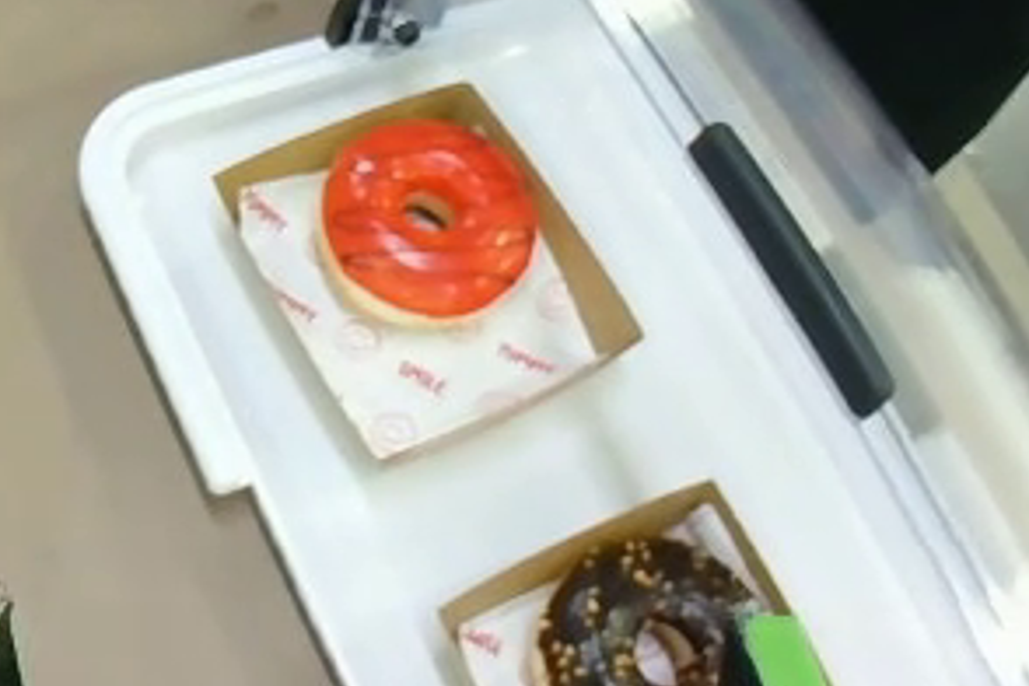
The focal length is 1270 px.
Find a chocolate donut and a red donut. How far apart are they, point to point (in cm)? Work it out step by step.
Chocolate donut: pixel (659, 589), depth ~ 45.4 cm
Red donut: pixel (425, 204), depth ~ 52.1 cm
Difference in the image plane ~ 16.9 cm
Depth difference = 52.1 - 45.4 = 6.7 cm
Straight-line distance = sqrt(difference in the image plane**2 + depth difference**2) = sqrt(16.9**2 + 6.7**2) = 18.2 cm
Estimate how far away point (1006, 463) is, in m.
0.338
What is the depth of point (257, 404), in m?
0.492
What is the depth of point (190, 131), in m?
0.536
